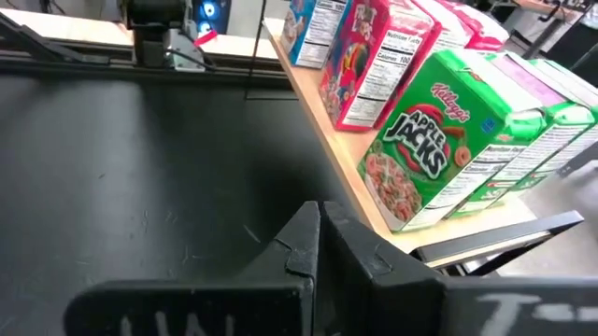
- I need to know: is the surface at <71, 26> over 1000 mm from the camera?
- No.
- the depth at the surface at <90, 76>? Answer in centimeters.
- 48 cm.
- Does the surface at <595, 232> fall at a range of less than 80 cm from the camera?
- No.
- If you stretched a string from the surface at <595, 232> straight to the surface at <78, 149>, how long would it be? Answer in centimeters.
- 270 cm.
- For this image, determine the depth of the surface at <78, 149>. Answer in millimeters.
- 386 mm.
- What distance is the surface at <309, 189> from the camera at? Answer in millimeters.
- 448 mm.
